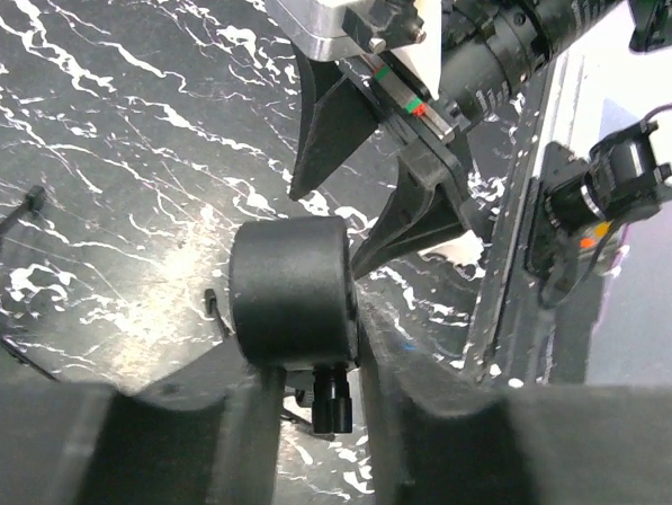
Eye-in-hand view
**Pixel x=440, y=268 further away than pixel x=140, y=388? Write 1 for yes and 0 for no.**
1

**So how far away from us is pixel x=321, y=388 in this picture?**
116 mm

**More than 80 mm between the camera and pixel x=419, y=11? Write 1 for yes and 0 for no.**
1

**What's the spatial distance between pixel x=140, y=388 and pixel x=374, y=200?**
281 mm

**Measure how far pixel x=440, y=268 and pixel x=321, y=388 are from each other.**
373 mm

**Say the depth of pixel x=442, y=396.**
72 mm

